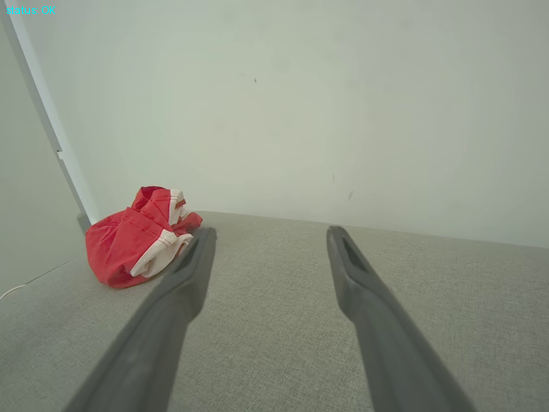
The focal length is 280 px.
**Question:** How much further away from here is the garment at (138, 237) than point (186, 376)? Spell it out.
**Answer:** fourteen centimetres

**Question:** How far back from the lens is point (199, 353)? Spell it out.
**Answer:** twenty-three centimetres

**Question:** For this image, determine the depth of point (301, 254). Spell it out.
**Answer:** thirty-five centimetres

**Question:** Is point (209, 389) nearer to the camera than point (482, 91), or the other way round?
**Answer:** point (209, 389)

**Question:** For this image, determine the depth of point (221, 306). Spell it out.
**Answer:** twenty-eight centimetres

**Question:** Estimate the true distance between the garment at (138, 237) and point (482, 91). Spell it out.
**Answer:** fifty centimetres

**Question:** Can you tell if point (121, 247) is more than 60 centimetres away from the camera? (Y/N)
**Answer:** N

